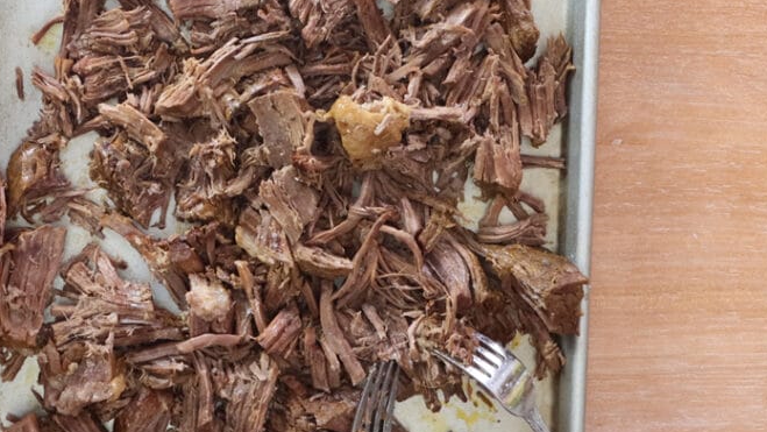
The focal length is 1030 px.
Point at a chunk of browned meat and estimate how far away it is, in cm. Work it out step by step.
Position in the image: (19, 284)
Opposite edges: (0, 344), (36, 227)
Apparent span = √((36 - 0)² + (344 - 227)²) = 122 px
Real span ≈ 6.4 cm
Depth = focal length × real span / apparent span = 1030 × 6.4 / 122 = 54.0 cm
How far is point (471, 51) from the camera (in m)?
0.546
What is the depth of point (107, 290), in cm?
54.9
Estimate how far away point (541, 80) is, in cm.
54.9
